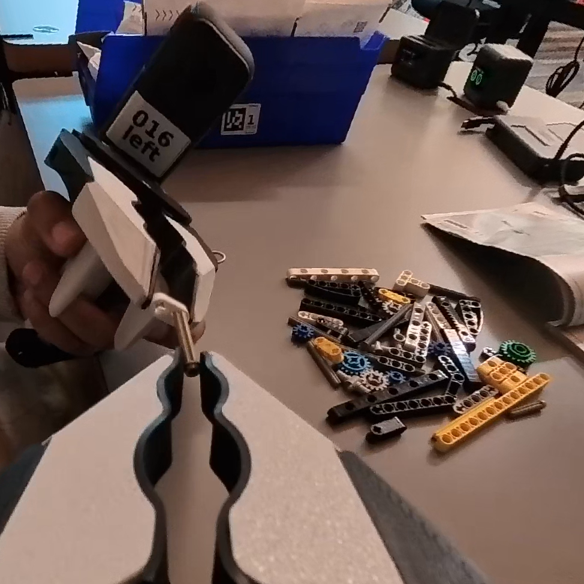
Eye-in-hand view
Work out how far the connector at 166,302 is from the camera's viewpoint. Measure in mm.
Around 160 millimeters.

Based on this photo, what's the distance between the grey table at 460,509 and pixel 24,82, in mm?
Around 698 millimeters.

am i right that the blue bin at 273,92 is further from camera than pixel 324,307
Yes.

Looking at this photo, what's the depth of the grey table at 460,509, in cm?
Around 25.0 centimeters.

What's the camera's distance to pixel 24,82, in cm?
Around 64.3 centimeters.

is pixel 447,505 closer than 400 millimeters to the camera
Yes.

